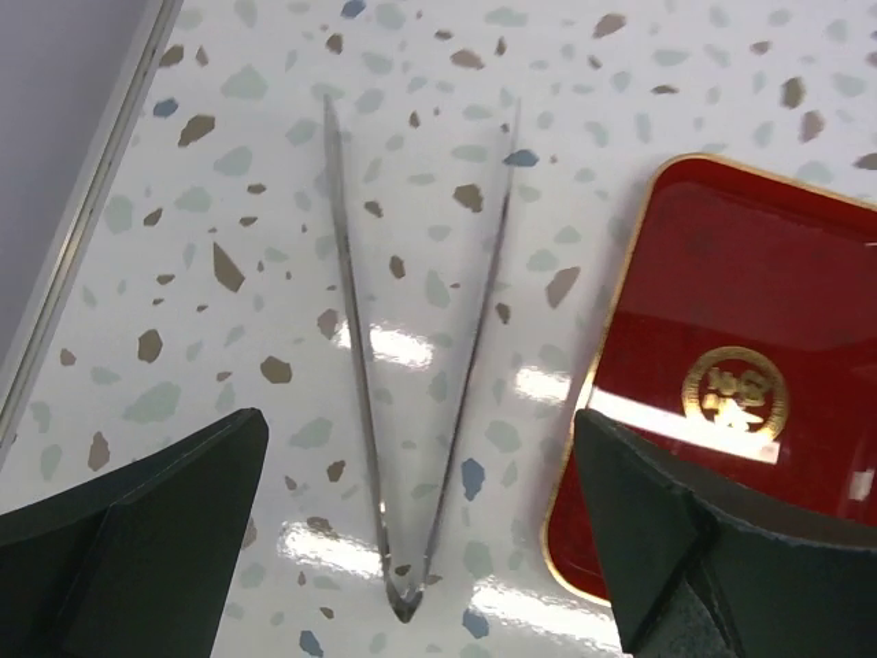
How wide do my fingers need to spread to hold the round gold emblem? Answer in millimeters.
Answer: 55 mm
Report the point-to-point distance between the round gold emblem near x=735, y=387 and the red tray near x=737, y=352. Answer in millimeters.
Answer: 19 mm
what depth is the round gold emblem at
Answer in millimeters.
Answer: 287 mm
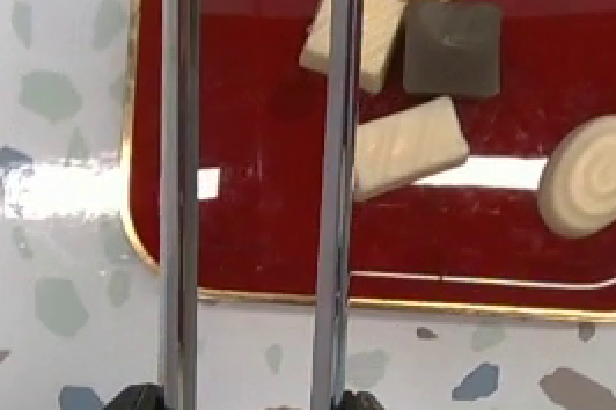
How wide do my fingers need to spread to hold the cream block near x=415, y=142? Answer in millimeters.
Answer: 20 mm
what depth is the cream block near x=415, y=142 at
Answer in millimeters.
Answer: 258 mm
